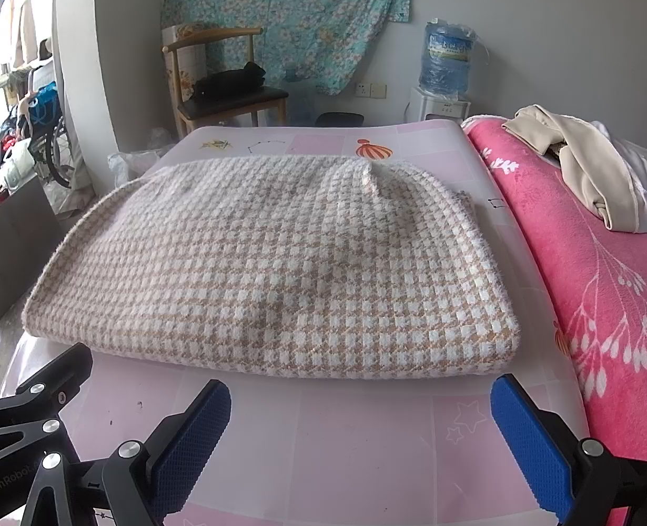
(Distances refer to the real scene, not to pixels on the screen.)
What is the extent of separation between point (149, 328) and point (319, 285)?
13.8 cm

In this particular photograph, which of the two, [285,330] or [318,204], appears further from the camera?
[318,204]

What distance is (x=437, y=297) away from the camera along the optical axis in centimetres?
22.9

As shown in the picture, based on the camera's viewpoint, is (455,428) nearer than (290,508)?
No

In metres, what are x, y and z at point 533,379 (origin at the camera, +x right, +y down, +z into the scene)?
(0.162, 0.088, 0.201)

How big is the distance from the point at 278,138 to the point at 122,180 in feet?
3.779

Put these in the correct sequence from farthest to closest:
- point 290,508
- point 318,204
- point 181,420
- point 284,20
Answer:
point 284,20 → point 318,204 → point 290,508 → point 181,420

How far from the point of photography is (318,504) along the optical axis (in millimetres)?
164

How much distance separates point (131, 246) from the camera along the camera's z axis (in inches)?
10.99

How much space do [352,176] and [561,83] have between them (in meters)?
1.998

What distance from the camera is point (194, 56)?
1.311 metres

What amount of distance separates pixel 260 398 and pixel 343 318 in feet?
0.284

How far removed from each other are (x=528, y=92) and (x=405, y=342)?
200.9 cm

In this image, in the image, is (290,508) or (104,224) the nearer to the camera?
(290,508)

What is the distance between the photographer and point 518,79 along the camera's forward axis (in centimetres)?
141.4

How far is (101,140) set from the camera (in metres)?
1.246

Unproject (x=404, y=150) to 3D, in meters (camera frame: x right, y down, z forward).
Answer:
(0.134, -0.194, 0.517)

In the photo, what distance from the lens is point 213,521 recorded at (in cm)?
15.3

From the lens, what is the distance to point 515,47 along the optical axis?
128.8 cm

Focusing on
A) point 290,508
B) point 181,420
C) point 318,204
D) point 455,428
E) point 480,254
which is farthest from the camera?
point 318,204

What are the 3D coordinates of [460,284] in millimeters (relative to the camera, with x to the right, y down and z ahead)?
(105, 15, 234)

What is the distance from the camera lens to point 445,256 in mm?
259

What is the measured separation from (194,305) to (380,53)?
174.7cm
